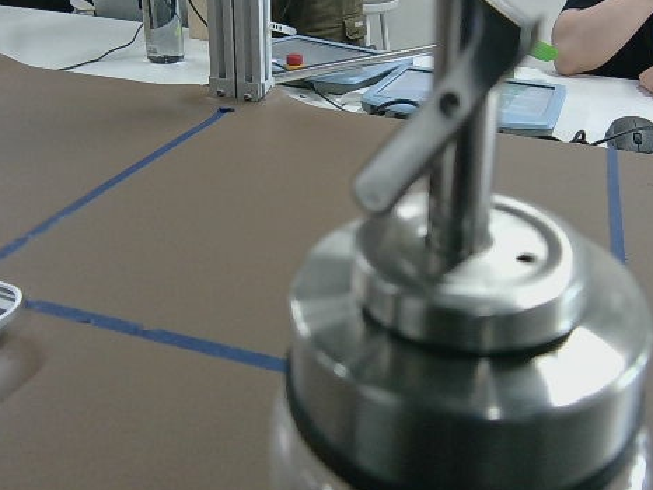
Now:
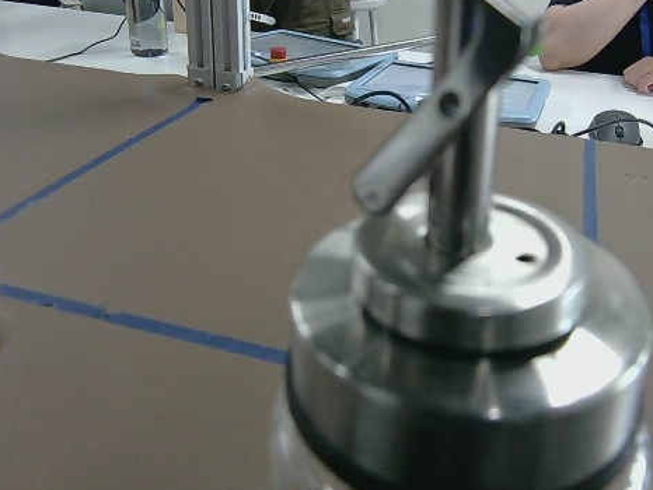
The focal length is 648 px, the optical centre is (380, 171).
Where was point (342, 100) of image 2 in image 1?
[358, 106]
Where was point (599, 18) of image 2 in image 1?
[612, 22]
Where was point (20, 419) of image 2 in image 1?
[65, 437]
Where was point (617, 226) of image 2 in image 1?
[642, 238]
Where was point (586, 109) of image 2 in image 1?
[603, 115]
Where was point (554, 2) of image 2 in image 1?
[567, 6]
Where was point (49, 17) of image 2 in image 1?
[67, 24]
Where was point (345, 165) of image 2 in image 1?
hidden
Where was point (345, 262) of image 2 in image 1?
moved
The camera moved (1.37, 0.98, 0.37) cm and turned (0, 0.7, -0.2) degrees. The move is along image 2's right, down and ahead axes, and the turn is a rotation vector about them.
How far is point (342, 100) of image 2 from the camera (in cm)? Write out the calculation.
Match in image 1: (358, 106)
Lens distortion: small
Without the rotation = (358, 106) rotated by (0, -0.7, 0.2) degrees = (350, 106)
Shift in x = 350 − 342 = 8 px, too small to triangulate
Depth by eye ≈ 104.0 cm
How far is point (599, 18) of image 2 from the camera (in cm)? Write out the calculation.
Match in image 1: (612, 22)
Lens distortion: small
Without the rotation = (612, 22) rotated by (0, -0.7, 0.2) degrees = (604, 23)
Shift in x = 604 − 599 = 5 px, too small to triangulate
Depth by eye ≈ 121.1 cm
